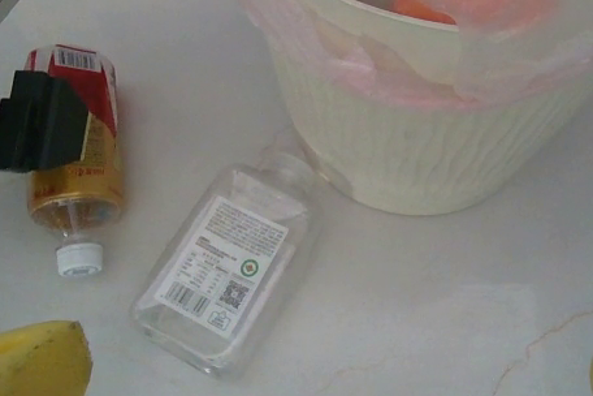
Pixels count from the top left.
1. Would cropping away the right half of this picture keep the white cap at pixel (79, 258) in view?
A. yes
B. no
A. yes
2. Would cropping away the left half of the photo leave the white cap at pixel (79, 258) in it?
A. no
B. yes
A. no
